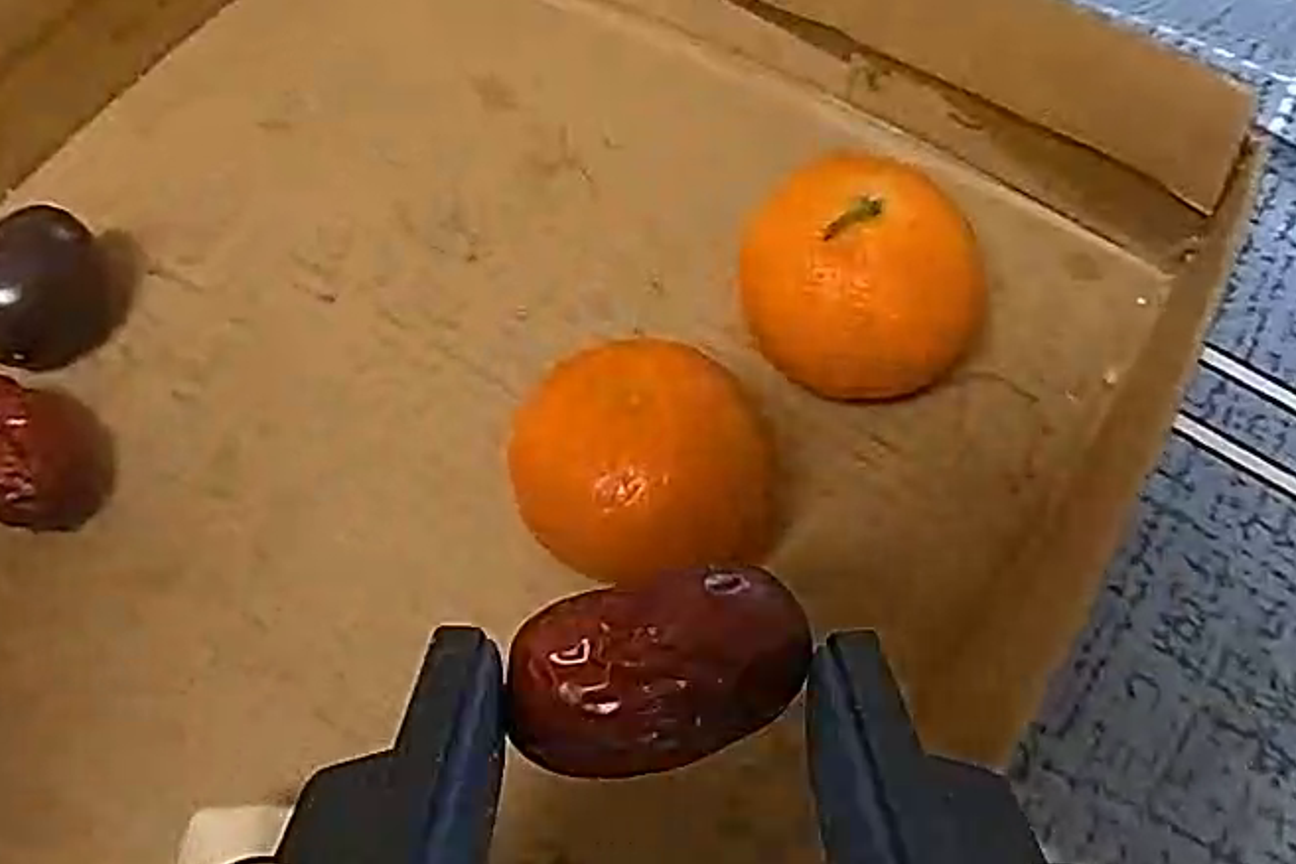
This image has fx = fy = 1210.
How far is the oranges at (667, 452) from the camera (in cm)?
15.4
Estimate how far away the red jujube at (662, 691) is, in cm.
12.0
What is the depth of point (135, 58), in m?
0.229
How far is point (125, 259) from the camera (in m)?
0.203
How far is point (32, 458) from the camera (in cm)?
16.3
